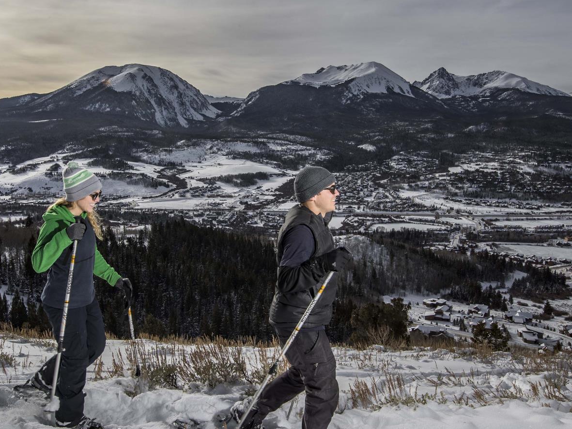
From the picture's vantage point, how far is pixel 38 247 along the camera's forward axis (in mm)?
3808

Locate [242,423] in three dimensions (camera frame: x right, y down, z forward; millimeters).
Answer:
(-391, 1834, 3851)

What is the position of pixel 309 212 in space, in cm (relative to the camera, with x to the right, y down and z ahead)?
(19, -2, 368)

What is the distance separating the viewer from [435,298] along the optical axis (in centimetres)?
7875

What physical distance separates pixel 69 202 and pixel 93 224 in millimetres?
348

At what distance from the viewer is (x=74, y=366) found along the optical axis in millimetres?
3975

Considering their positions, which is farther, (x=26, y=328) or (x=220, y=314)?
(x=220, y=314)

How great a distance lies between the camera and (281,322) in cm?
373

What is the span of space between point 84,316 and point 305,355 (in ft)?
7.25

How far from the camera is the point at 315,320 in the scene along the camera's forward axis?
12.0 feet

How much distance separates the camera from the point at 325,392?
11.8ft

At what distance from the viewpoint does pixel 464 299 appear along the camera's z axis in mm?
77134

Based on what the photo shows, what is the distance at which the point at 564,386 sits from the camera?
16.4 ft

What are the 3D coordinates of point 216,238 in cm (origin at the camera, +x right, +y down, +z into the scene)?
(-1241, 426, 7483)

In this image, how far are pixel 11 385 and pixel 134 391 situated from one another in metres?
1.27

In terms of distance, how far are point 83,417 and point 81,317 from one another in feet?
2.93

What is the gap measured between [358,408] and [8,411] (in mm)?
3324

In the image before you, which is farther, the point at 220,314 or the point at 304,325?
the point at 220,314

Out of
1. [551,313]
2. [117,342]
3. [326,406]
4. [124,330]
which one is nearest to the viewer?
[326,406]

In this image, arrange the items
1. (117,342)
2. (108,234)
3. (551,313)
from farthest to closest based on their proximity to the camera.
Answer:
1. (551,313)
2. (108,234)
3. (117,342)

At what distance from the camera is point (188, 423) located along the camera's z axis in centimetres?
397

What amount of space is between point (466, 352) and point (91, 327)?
755 centimetres

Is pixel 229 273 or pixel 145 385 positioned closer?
pixel 145 385
